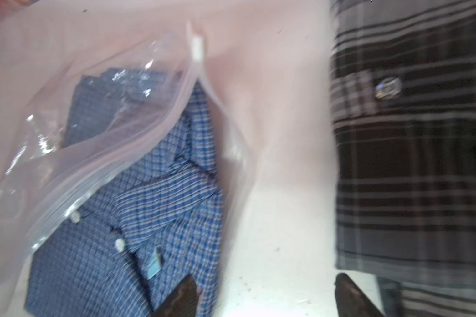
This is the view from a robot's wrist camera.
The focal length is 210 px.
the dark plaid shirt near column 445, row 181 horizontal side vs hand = right
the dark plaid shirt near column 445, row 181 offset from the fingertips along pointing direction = 0.048 m
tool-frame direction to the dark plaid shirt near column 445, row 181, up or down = up
